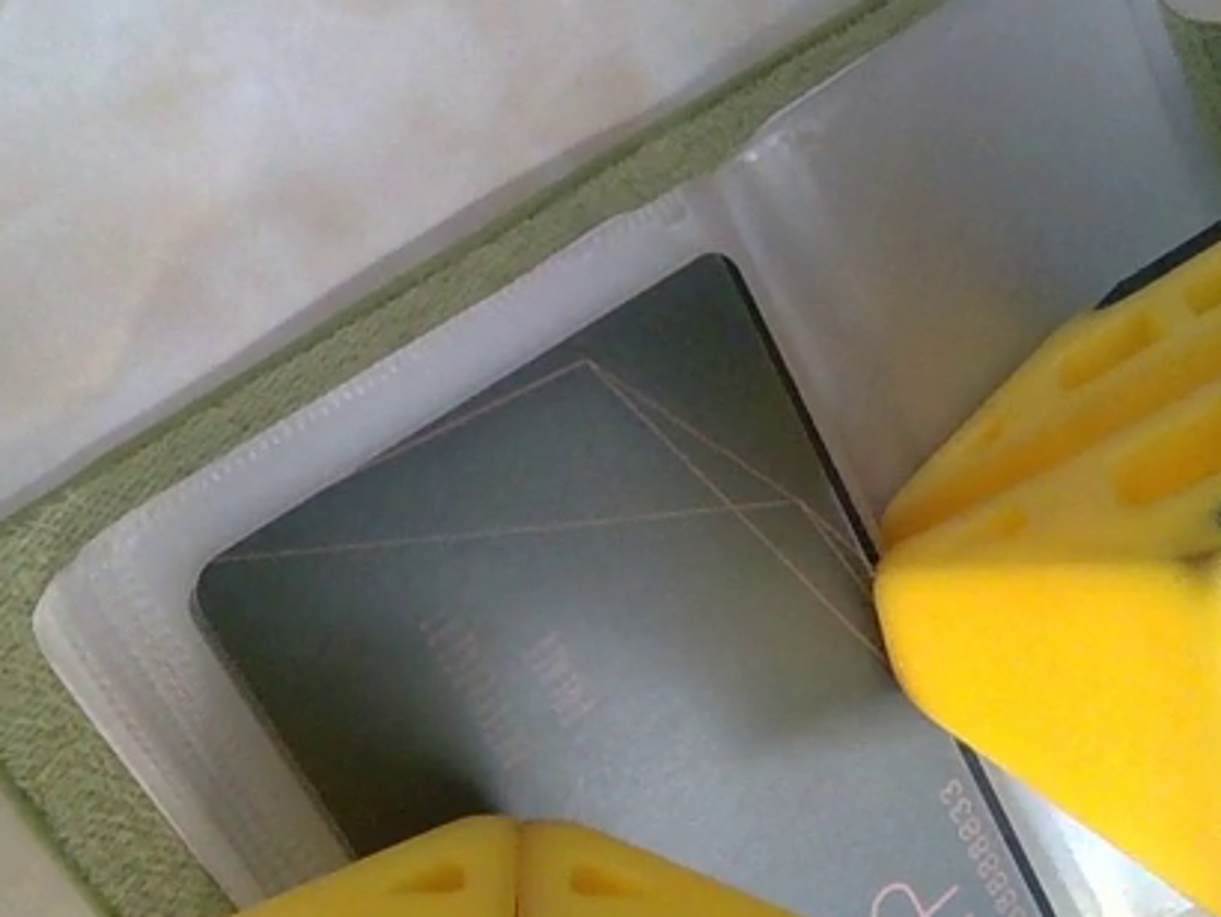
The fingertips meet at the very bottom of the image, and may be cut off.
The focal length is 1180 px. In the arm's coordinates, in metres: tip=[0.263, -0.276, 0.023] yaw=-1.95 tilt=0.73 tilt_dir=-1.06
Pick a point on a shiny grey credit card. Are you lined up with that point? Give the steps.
Shiny grey credit card: at (588, 623)
Where the gripper would land if it went straight down: (460, 853)
Offset right in the image ≈ 0.010 m
Offset up in the image ≈ 0.020 m
Image right, in the arm's axes = (cos(yaw), sin(yaw)) = (cos(-1.95), sin(-1.95)) = (-0.370, -0.929)
Image up, in the arm's axes = (-sin(yaw), cos(yaw)) = (0.929, -0.370)
Move = offset right × image right + offset up × image up = 0.010 × (-0.370, -0.929) + 0.020 × (0.929, -0.370) = (0.015, -0.017) m
New position = tip + move = (0.263, -0.276) + (0.015, -0.017) = (0.278, -0.293) m
Distance to move = √(0.015² + (-0.017)²) = 0.023 m
Lined up (within 0.02 m)? 0.023 ≥ 0.02, so no
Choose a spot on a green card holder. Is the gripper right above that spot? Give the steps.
Green card holder: at (22, 653)
Where the gripper would land if it went straight down: (460, 853)
Offset right in the image ≈ -0.037 m
Offset up in the image ≈ 0.019 m
Image right, in the arm's axes = (cos(yaw), sin(yaw)) = (cos(-1.95), sin(-1.95)) = (-0.370, -0.929)
Image up, in the arm's axes = (-sin(yaw), cos(yaw)) = (0.929, -0.370)
Move = offset right × image right + offset up × image up = -0.037 × (-0.370, -0.929) + 0.019 × (0.929, -0.370) = (0.031, 0.027) m
New position = tip + move = (0.263, -0.276) + (0.031, 0.027) = (0.294, -0.249) m
Distance to move = √(0.031² + 0.027²) = 0.041 m
Lined up (within 0.02 m)? 0.041 ≥ 0.02, so no
